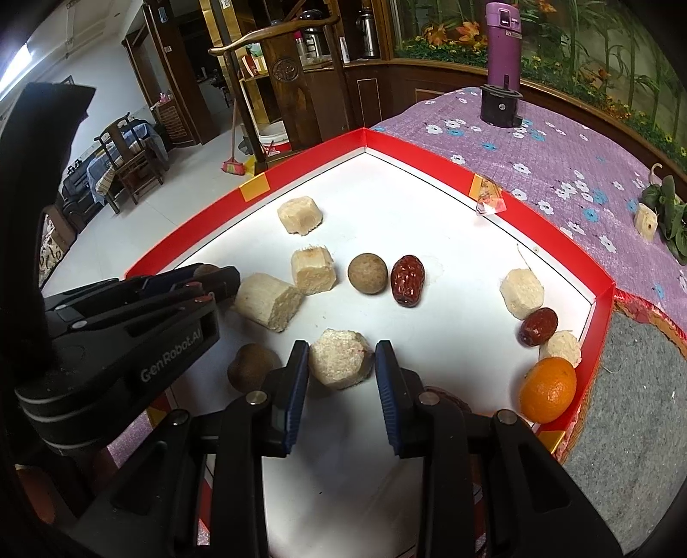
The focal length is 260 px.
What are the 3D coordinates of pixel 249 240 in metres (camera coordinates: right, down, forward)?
(-0.071, -0.033, 0.195)

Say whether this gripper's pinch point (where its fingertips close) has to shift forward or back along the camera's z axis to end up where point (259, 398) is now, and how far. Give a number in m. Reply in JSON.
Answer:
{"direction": "back", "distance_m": 0.052}

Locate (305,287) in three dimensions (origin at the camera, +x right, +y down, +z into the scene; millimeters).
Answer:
(-20, 2, 150)

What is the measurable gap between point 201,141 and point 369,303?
147.83 inches

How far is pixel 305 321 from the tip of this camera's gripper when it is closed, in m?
0.032

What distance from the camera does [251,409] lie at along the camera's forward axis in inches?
2.80

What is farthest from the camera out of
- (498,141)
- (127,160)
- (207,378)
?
(127,160)

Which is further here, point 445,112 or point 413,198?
point 445,112

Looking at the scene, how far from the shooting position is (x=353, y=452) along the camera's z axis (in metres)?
0.106

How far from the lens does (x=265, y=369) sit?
0.119 m

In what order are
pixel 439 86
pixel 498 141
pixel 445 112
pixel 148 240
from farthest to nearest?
pixel 148 240, pixel 439 86, pixel 445 112, pixel 498 141

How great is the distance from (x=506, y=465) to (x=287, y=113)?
100.4cm

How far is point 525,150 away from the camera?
251 mm

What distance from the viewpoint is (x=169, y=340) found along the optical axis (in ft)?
0.218

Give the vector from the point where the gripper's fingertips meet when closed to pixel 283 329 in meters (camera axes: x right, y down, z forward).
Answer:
(-0.033, -0.010, 0.018)

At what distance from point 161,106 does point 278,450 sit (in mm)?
4427

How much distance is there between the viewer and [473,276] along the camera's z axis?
5.95 inches

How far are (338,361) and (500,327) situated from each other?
9.4 cm

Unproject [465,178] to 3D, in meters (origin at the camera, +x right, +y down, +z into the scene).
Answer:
(0.096, -0.081, 0.177)

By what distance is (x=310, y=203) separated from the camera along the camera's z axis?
180 millimetres

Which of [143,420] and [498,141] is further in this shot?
[498,141]

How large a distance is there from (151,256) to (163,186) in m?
2.923

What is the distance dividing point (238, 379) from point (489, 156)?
12.60 inches

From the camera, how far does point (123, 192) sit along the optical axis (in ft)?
8.541

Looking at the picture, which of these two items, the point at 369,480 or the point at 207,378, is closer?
the point at 369,480

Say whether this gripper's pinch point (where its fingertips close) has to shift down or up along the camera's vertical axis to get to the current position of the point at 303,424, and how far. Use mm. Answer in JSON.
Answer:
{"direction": "down", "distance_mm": 33}

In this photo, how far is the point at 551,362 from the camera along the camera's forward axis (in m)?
0.090
